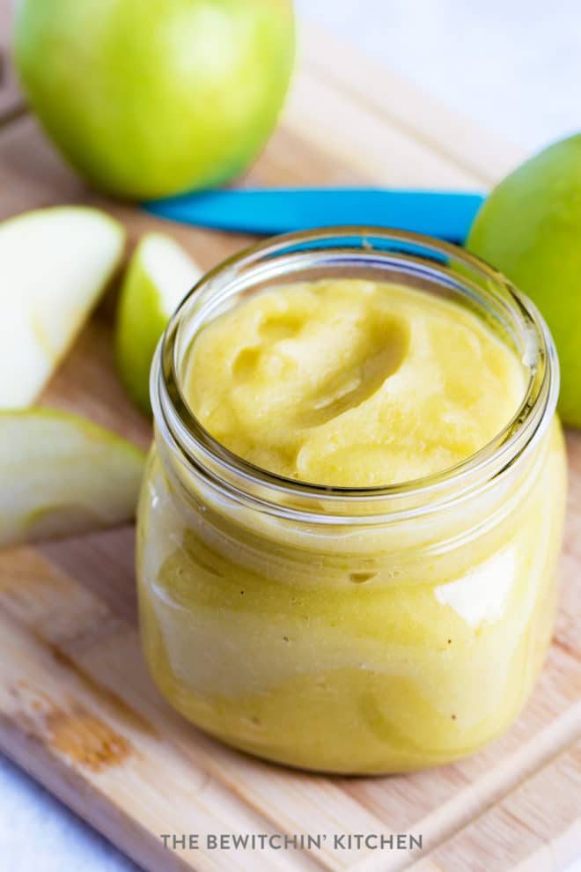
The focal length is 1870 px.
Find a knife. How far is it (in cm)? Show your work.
Location: (325, 209)
Opposite edges: (145, 206), (475, 211)
Apparent size = √((475 − 145)² + (211 − 206)²) = 330 px
True size ≈ 9.3 cm
Distance from the camera = focal length × true size / apparent size = 1870 × 9.3 / 330 = 52.7 cm
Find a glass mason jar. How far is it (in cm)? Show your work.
Location: (353, 563)
Opposite edges: (322, 770), (393, 232)
Apparent size = √((393 − 322)² + (770 − 232)²) = 543 px
True size ≈ 10.9 cm
Distance from the camera = focal length × true size / apparent size = 1870 × 10.9 / 543 = 37.5 cm
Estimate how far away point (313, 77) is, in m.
0.577
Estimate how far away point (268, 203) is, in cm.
53.2
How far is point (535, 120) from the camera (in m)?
0.654
